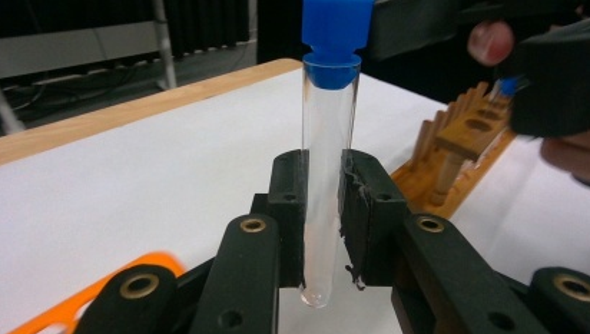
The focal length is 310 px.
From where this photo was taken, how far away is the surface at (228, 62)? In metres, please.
~2.295 metres.
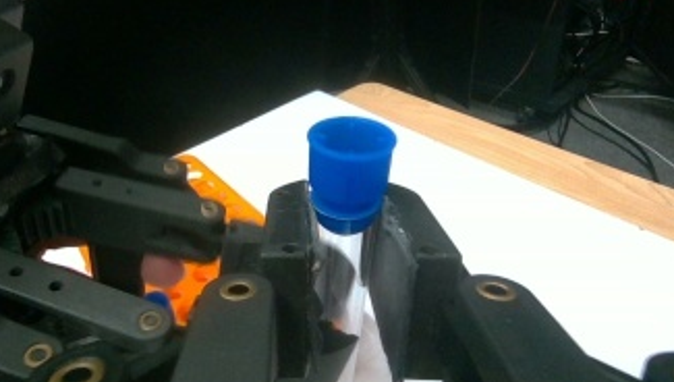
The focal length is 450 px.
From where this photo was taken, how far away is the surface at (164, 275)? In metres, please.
~0.149 metres.
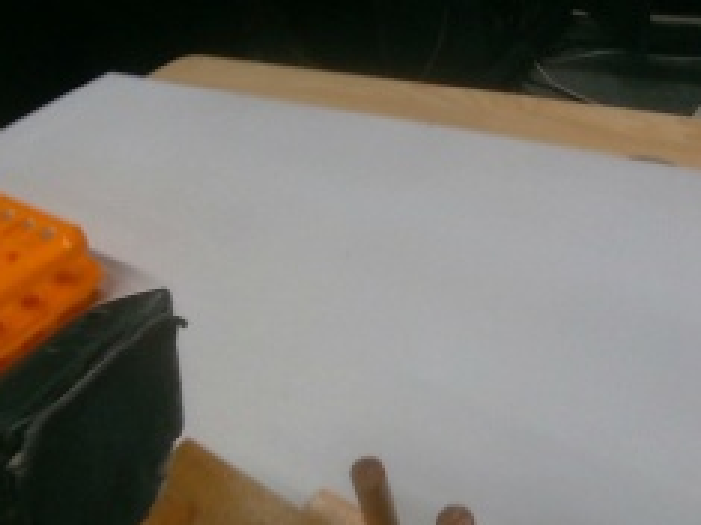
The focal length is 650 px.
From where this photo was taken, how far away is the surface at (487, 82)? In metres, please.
~1.744 metres.
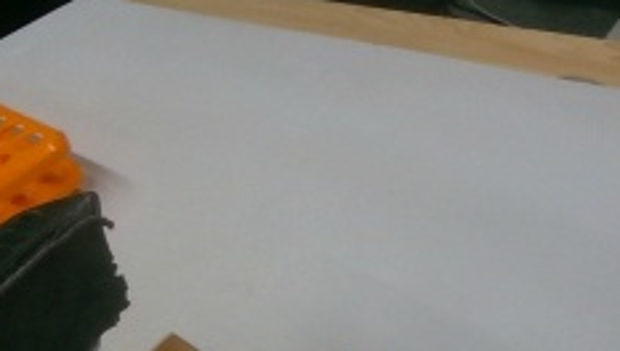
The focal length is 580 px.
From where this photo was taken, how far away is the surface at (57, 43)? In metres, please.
~0.587 metres.
